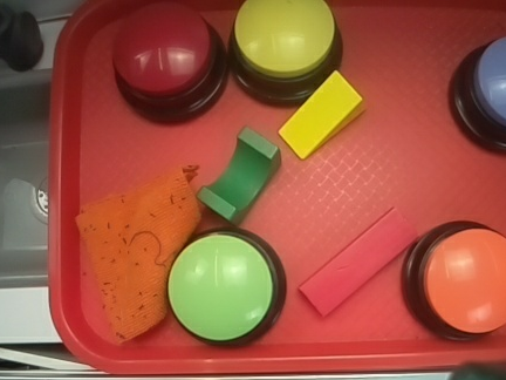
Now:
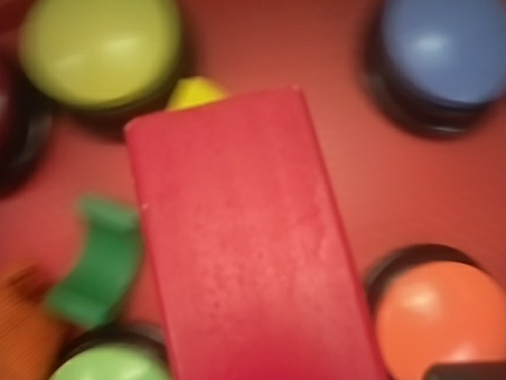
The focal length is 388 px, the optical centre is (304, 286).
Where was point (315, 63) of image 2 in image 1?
[418, 82]
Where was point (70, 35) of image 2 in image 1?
[264, 23]
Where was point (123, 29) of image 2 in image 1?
[300, 28]
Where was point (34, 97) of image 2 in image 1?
[221, 59]
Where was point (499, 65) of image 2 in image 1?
out of view
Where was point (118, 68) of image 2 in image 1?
[291, 52]
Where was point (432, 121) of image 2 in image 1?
[495, 137]
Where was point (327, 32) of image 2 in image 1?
[431, 63]
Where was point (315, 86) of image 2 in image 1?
[415, 97]
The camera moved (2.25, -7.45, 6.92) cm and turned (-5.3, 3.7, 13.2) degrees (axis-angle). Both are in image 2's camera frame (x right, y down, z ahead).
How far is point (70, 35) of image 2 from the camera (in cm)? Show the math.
Match in image 1: (264, 23)
Lens distortion: too large to triangulate
Depth by eye ~ 16.9 cm
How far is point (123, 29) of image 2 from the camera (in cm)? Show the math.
Match in image 1: (300, 28)
Lens distortion: too large to triangulate
Depth by eye ~ 17.1 cm
